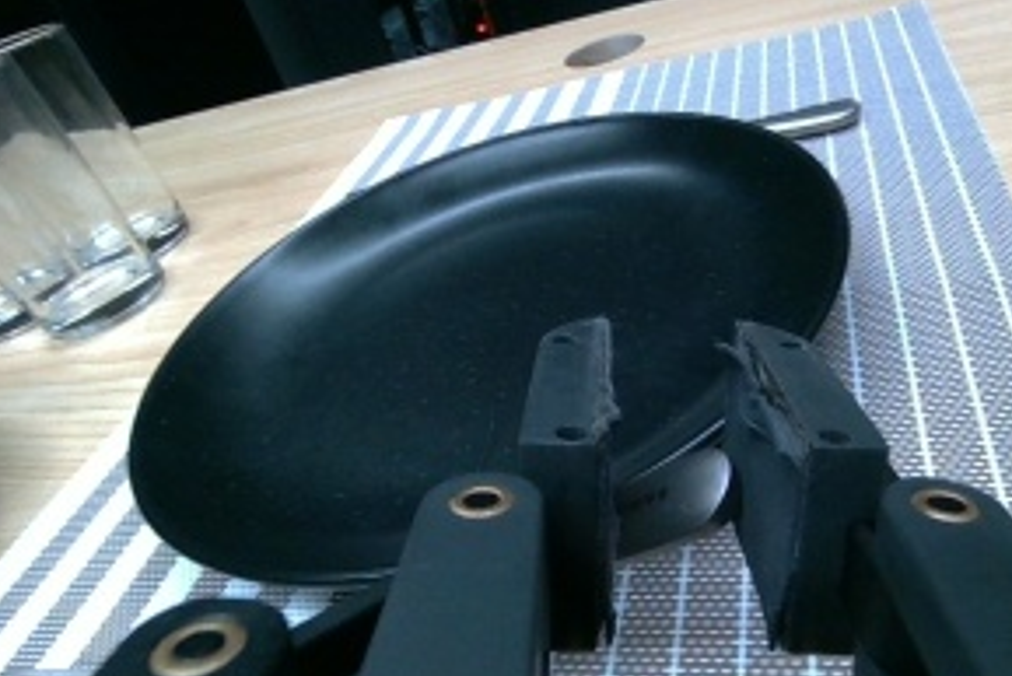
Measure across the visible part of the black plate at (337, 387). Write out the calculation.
Real size ≈ 19.9 cm
Edges: (130, 472), (840, 201)
Apparent size = sqrt((840 - 130)^2 + (472 - 201)^2) = 760 px
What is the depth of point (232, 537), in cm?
17.4
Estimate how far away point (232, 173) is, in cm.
47.3
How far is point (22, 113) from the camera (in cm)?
30.2
